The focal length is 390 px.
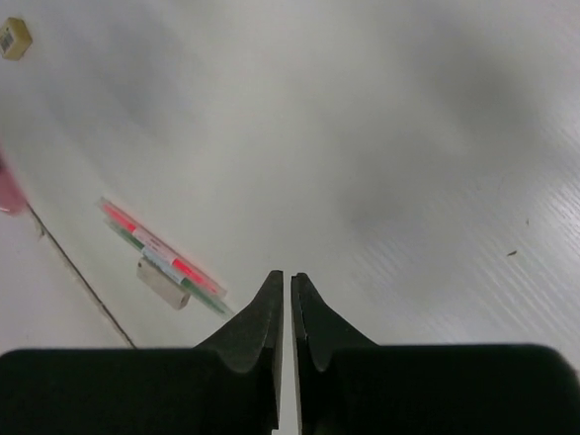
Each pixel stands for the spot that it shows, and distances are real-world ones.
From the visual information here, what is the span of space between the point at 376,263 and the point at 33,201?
37.0cm

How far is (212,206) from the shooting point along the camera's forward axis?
302mm

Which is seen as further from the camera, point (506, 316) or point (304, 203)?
point (304, 203)

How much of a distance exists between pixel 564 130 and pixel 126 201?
32.2cm

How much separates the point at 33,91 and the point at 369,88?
0.33 m

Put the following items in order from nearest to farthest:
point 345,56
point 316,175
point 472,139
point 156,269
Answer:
point 472,139 → point 345,56 → point 316,175 → point 156,269

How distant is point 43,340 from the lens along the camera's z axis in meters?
0.46

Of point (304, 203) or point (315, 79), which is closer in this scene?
point (315, 79)

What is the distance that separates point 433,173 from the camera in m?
0.22

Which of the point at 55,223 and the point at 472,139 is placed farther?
the point at 55,223

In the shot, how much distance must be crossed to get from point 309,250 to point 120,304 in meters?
0.22

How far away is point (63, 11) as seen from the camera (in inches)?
13.01

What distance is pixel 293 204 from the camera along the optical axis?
26.8 cm

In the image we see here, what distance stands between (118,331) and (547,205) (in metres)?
0.38

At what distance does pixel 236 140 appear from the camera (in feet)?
0.91

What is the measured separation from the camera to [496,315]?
0.22 metres

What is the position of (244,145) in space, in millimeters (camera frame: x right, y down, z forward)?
(-32, -51, 277)

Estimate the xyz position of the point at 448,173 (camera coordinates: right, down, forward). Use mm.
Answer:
(89, -25, 219)

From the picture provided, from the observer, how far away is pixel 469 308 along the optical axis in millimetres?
229

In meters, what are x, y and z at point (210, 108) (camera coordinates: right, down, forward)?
(-0.057, -0.079, 0.283)

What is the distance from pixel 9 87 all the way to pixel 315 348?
0.45 meters

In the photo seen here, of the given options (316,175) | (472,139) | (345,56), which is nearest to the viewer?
(472,139)

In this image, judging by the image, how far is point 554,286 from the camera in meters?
0.21
